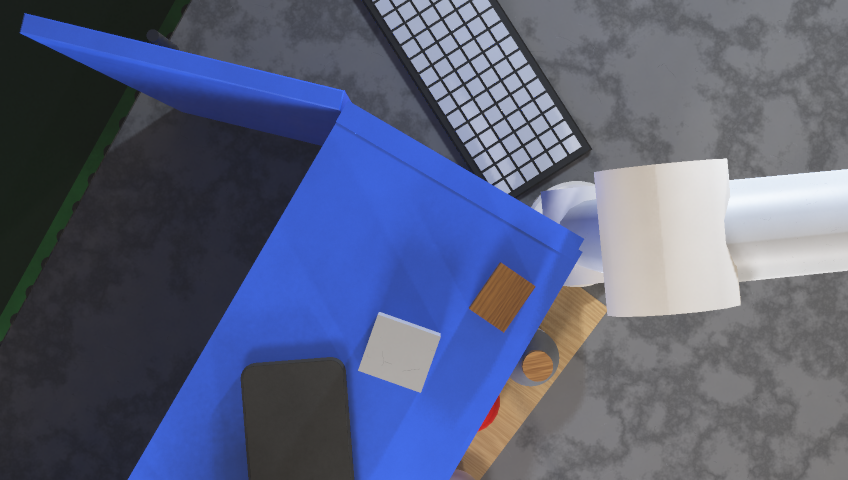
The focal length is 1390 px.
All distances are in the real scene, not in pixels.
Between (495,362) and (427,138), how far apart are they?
2.218 feet

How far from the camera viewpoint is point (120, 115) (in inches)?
87.81

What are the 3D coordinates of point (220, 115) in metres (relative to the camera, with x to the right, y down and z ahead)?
(-0.212, -0.130, 1.452)

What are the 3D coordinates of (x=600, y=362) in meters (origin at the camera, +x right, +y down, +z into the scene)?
(0.203, 0.141, 1.601)

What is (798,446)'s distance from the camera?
160.1 centimetres

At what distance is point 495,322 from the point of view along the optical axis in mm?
939

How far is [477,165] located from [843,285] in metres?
0.443

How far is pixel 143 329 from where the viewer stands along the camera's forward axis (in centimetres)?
160.1

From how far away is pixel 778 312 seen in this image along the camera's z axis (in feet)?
5.250

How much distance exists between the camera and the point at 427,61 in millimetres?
1581

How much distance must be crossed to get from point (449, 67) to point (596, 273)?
322mm

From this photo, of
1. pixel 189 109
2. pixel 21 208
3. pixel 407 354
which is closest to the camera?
pixel 407 354

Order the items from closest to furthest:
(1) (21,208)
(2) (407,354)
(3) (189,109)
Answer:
(2) (407,354)
(3) (189,109)
(1) (21,208)

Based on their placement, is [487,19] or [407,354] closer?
[407,354]

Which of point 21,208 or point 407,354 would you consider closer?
point 407,354

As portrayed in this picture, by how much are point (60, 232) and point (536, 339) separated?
3.491 feet

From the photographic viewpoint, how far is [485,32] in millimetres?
1581

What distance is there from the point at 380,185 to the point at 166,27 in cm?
136.5

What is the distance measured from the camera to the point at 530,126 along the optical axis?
1.585 metres

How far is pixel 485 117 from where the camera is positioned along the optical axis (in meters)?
1.585

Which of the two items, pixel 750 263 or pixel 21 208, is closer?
pixel 750 263

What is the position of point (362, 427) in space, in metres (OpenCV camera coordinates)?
(-0.042, 0.129, 0.955)

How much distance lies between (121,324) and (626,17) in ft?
2.226
